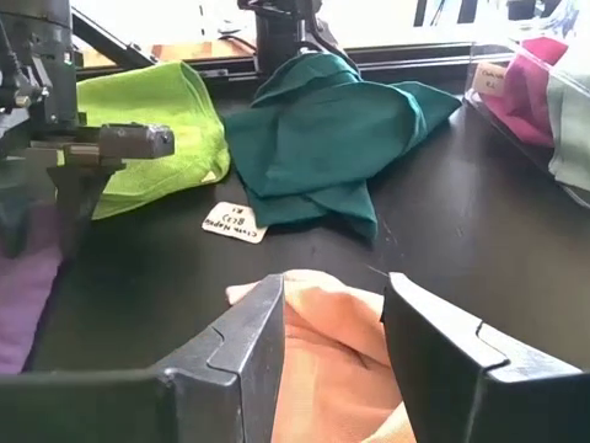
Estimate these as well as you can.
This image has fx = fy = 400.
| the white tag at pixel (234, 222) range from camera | 12 inches |
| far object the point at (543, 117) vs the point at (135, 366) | The point at (543, 117) |
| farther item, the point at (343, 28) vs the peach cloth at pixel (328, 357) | The point at (343, 28) |
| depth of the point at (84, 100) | 16 inches |
